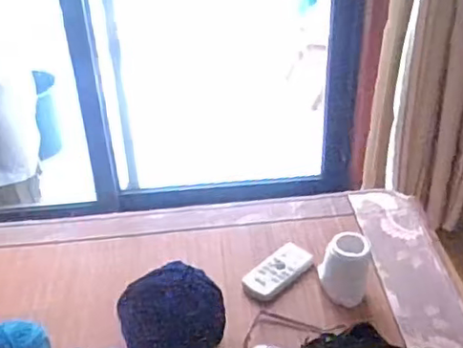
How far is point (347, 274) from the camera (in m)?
0.858
